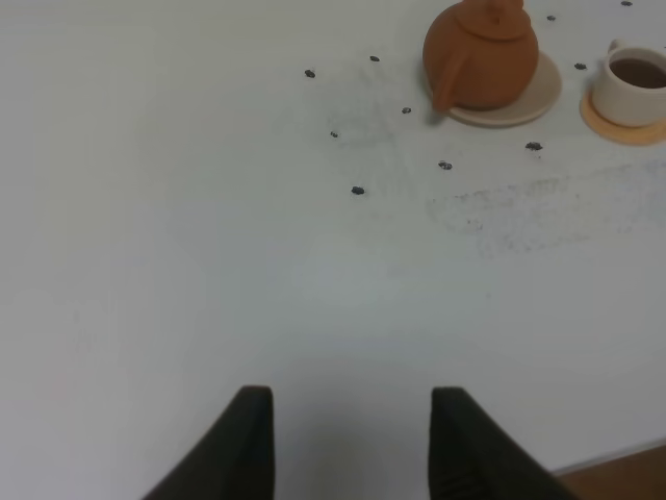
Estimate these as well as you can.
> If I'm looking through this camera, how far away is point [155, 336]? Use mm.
In this image, the depth of point [155, 336] is roughly 395 mm.
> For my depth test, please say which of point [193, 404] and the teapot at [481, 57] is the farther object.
Comparing the teapot at [481, 57] and point [193, 404], the more distant object is the teapot at [481, 57].
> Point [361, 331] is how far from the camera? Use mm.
The distance between the lens and point [361, 331] is 395 mm.
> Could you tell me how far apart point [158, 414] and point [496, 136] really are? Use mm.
The 3D distance between point [158, 414] and point [496, 136] comes to 320 mm.
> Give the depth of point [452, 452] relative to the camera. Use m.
Seen from the camera, point [452, 452] lies at a depth of 0.103 m.
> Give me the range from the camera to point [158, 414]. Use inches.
The z-distance from the camera to point [158, 414] is 14.4 in.
